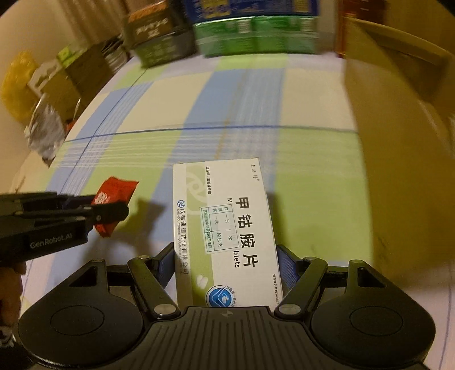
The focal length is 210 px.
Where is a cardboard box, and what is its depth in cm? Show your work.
Pixel: (226, 261)
Edge pixels: (174, 240), (273, 233)
Apparent size = sqrt((273 - 174)^2 + (240 - 233)^2) = 99 px
Real size: about 6.4 cm
Depth = focal length * real size / apparent size = 210 * 6.4 / 99 = 13.6 cm
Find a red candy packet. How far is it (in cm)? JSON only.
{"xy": [114, 189], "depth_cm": 19.1}
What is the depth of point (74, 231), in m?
0.123
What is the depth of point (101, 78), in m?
1.018
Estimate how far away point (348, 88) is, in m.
0.262
